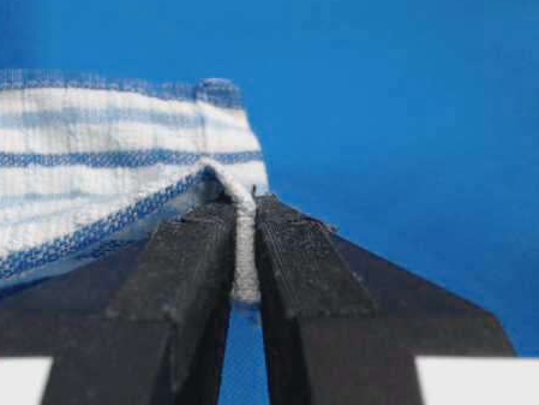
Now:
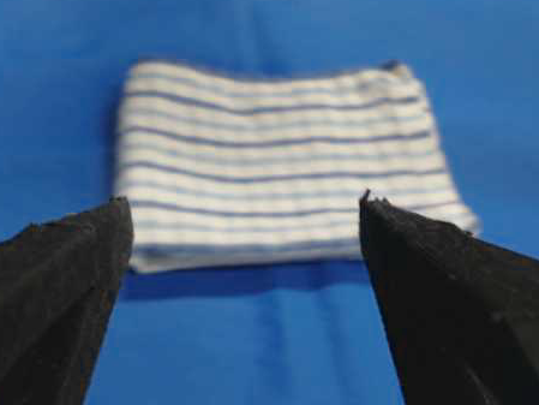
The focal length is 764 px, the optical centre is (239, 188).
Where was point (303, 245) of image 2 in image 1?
out of view
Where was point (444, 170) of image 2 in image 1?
hidden
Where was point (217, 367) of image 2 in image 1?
out of view
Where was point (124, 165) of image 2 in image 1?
out of view
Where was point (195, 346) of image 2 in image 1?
out of view
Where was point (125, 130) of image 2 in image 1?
out of view
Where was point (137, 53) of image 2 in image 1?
out of view
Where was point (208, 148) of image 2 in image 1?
out of view
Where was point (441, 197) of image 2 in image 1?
hidden
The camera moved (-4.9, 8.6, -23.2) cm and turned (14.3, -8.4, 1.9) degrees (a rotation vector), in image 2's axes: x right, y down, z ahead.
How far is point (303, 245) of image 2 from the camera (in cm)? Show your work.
Same point in image 1: out of view, so can't triangulate
Estimated depth ~ 38.1 cm
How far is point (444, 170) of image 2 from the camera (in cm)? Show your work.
Same point in image 1: hidden, so can't triangulate
Estimated depth ~ 41.8 cm
